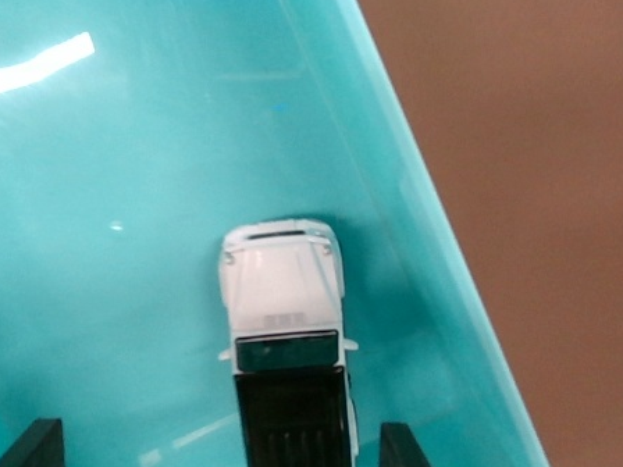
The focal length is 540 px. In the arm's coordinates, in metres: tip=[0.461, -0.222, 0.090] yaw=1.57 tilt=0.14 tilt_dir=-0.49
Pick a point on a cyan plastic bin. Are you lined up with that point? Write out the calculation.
Cyan plastic bin: at (66, 91)
Spot straight below the gripper: (240, 364)
Gap right in the image ≈ -0.079 m
Gap up in the image ≈ 0.105 m
Image right, in the arm's axes = (cos(yaw), sin(yaw)) = (cos(1.57), sin(1.57)) = (0.001, 1.000)
Image up, in the arm's axes = (-sin(yaw), cos(yaw)) = (-1.000, 0.001)
Move = gap right × image right + gap up × image up = -0.079 × (0.001, 1.000) + 0.105 × (-1.000, 0.001) = (-0.105, -0.079) m
New position = tip + move = (0.461, -0.222) + (-0.105, -0.079) = (0.356, -0.301) m
Distance to move = √((-0.105)² + (-0.079)²) = 0.131 m
Lined up (within 0.02 m)? 0.131 ≥ 0.02, so no
